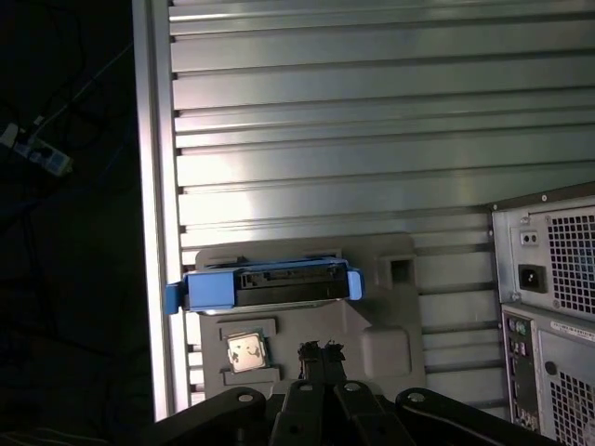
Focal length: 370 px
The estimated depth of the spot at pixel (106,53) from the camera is 1184 mm.
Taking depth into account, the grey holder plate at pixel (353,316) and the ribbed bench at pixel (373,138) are 179 mm apart.
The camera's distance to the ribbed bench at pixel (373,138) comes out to 376 mm.
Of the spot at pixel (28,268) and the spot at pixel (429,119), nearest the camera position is the spot at pixel (429,119).
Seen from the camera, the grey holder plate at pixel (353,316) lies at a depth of 351 mm.
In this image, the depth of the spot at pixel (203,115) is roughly 374 mm.
